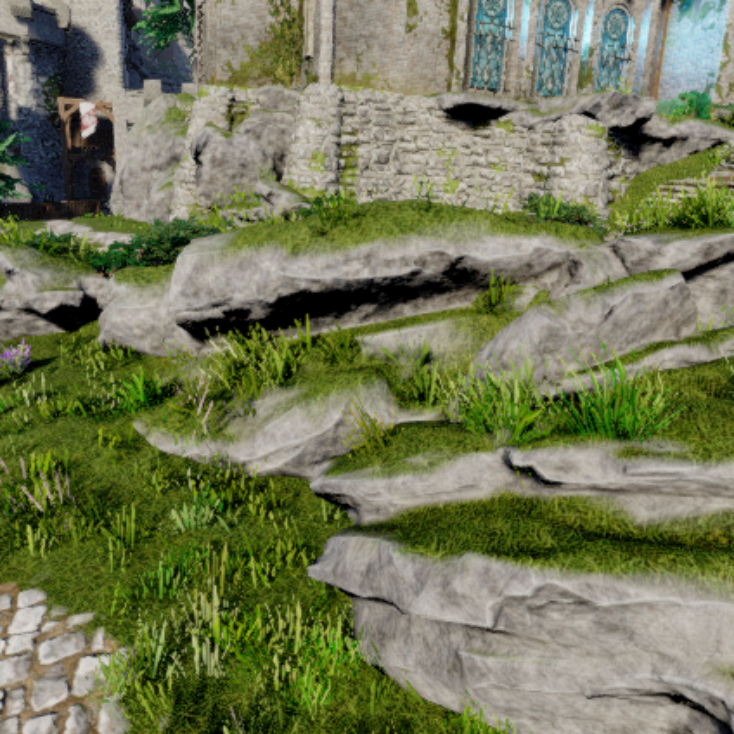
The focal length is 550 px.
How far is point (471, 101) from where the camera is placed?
17.2 metres

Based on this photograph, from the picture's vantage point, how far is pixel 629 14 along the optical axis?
20738mm

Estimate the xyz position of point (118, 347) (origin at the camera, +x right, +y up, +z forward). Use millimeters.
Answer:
(-5031, 485, 11425)

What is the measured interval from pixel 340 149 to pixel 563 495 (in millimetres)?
15382

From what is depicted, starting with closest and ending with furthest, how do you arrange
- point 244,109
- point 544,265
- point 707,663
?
1. point 707,663
2. point 544,265
3. point 244,109

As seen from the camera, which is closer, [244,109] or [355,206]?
[355,206]

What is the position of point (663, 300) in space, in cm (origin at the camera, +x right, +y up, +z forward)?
(343, 80, 625)

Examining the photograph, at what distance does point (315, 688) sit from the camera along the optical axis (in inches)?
209

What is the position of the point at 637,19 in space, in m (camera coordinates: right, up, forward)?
(11.26, 14.43, 20.97)

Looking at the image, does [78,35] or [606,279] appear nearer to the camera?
[606,279]

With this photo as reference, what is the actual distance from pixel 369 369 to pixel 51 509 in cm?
445

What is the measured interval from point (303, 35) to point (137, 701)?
2024 centimetres

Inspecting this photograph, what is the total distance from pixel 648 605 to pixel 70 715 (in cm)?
460

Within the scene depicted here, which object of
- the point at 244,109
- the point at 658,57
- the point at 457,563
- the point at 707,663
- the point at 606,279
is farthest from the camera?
the point at 658,57

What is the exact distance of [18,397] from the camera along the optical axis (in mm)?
9367

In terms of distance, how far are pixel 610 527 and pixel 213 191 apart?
17.3 meters

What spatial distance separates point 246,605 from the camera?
6179 millimetres

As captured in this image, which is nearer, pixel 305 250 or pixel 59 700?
pixel 59 700

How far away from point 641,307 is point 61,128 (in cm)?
4920

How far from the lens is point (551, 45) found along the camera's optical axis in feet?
64.7

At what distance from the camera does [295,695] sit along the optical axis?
5231mm

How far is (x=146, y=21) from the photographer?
2717 cm

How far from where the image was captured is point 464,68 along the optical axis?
1906 centimetres
